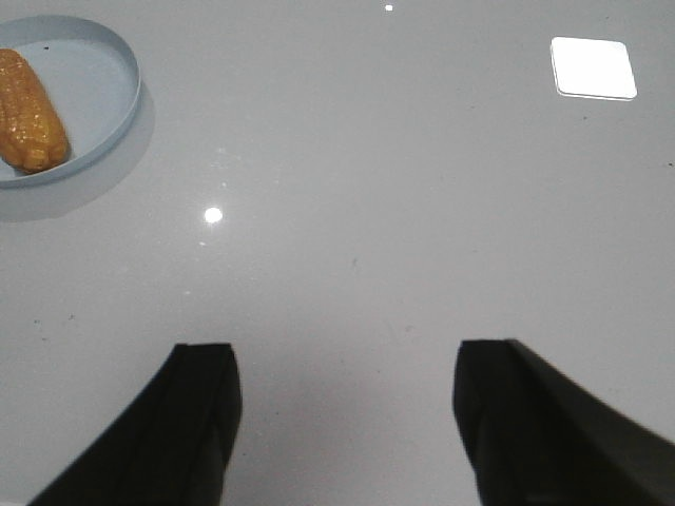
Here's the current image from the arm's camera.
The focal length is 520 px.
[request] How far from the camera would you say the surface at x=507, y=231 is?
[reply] 399 millimeters
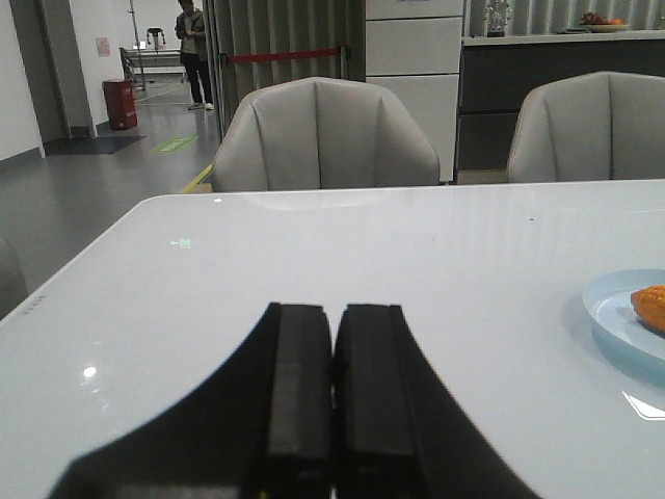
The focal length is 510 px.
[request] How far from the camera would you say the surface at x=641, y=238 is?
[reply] 658 millimeters
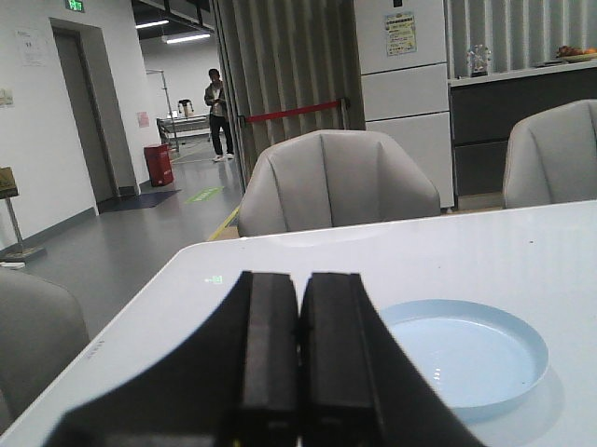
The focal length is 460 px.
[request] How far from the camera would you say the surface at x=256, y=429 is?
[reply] 71 millimeters
